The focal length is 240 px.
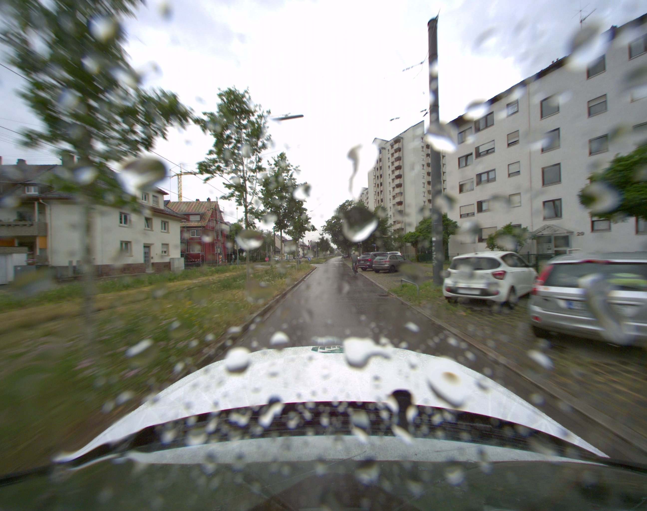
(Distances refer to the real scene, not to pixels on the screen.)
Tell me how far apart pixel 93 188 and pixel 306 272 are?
15.7 meters

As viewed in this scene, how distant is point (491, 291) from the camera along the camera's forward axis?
20.2 feet

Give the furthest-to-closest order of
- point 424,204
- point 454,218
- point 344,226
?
1. point 424,204
2. point 344,226
3. point 454,218

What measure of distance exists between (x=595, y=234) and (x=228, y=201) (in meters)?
24.2

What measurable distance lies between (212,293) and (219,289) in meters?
0.36

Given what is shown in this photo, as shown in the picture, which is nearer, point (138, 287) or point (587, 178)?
point (587, 178)

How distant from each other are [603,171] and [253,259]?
229ft

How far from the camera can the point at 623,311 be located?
3176 mm

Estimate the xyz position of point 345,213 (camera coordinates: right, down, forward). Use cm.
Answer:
(426, -995, 5980)

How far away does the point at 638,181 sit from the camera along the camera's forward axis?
8769 millimetres

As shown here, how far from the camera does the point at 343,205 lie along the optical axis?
6059 cm

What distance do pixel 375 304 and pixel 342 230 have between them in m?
53.0

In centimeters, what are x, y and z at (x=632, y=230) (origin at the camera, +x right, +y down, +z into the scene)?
(1986, -149, 1580)

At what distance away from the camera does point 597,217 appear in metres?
8.24

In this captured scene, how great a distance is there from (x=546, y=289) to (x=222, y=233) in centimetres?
5310

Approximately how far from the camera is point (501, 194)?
2264 cm

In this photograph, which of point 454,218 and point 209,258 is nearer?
point 454,218

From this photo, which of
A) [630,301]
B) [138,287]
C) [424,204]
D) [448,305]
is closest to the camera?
[630,301]

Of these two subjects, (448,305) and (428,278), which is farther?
(428,278)

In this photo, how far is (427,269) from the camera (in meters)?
17.5

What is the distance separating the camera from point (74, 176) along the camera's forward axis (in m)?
2.97

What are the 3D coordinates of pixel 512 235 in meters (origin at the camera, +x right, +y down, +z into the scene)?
(14.37, -1.39, 18.91)

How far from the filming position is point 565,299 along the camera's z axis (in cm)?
361
